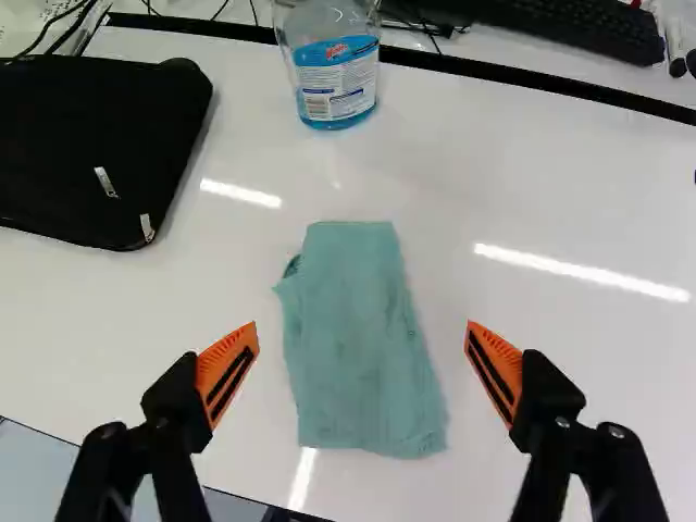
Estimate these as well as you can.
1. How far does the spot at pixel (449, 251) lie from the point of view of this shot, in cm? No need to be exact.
33 centimeters.
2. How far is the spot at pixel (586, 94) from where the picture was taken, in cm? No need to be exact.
38 centimeters.
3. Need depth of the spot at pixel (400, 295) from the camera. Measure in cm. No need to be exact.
30 centimeters.
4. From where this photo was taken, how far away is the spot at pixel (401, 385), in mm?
278 millimeters.
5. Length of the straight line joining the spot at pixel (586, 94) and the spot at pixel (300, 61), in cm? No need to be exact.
42 centimeters.
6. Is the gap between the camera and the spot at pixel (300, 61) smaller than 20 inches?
Yes.
